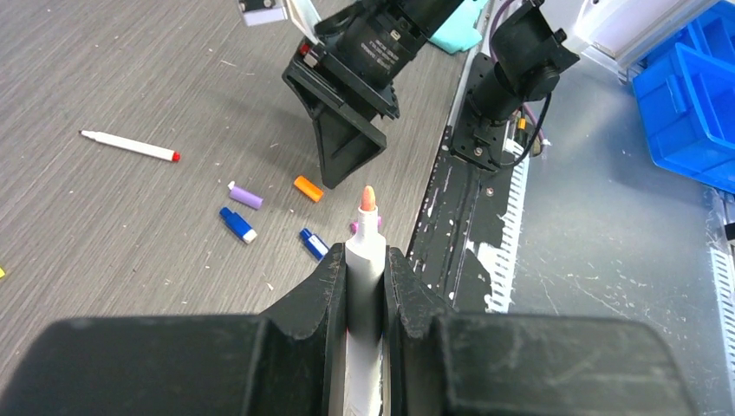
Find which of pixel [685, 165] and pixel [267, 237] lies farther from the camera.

pixel [685, 165]

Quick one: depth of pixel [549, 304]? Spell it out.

seventeen inches

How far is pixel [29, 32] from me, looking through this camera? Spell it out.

fourteen inches

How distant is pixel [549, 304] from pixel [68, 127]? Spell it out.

twenty-one inches

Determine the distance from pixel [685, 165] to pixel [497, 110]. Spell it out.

fourteen inches

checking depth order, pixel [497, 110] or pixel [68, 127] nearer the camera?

pixel [68, 127]

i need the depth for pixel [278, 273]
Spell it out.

fourteen inches

